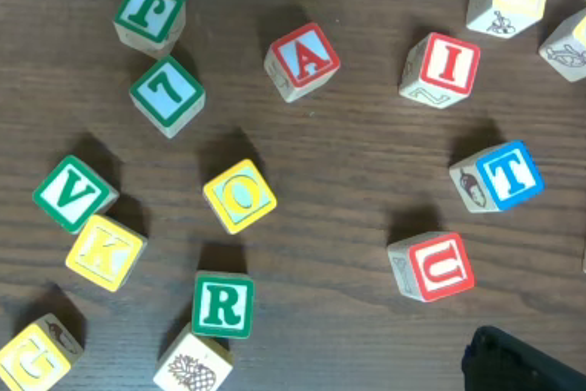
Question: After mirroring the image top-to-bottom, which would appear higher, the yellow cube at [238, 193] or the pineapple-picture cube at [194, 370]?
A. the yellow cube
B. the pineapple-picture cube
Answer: B.

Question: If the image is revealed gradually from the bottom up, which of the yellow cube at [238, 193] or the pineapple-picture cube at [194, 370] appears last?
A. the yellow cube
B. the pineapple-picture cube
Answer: A.

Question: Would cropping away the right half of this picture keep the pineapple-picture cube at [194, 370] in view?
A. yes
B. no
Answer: A.

